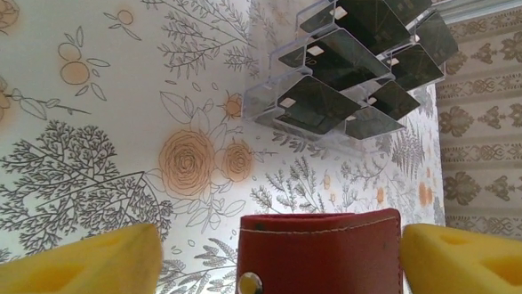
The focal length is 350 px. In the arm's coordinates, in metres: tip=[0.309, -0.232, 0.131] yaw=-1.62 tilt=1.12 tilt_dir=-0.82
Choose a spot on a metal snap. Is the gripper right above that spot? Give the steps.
Metal snap: at (250, 285)
Where the gripper would land: (294, 237)
Error right in the image ≈ -0.003 m
Error up in the image ≈ -0.013 m
Image right, in the arm's axes = (cos(yaw), sin(yaw)) = (cos(-1.62), sin(-1.62)) = (-0.049, -0.999)
Image up, in the arm's axes = (-sin(yaw), cos(yaw)) = (0.999, -0.049)
Move = error right × image right + error up × image up = -0.003 × (-0.049, -0.999) + (-0.013) × (0.999, -0.049) = (-0.013, 0.004) m
New position = tip + move = (0.309, -0.232) + (-0.013, 0.004) = (0.296, -0.228) m
Distance to move = √((-0.013)² + 0.004²) = 0.014 m
Lined up (within 0.02 m)? 0.014 < 0.02, so yes
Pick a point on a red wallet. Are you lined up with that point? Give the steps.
Red wallet: at (311, 269)
Where the gripper would land: (294, 237)
Error right in the image ≈ 0.002 m
Error up in the image ≈ -0.008 m
Image right, in the arm's axes = (cos(yaw), sin(yaw)) = (cos(-1.62), sin(-1.62)) = (-0.049, -0.999)
Image up, in the arm's axes = (-sin(yaw), cos(yaw)) = (0.999, -0.049)
Move = error right × image right + error up × image up = 0.002 × (-0.049, -0.999) + (-0.008) × (0.999, -0.049) = (-0.008, -0.002) m
New position = tip + move = (0.309, -0.232) + (-0.008, -0.002) = (0.301, -0.234) m
Distance to move = √((-0.008)² + (-0.002)²) = 0.008 m
Lined up (within 0.02 m)? 0.008 < 0.02, so yes
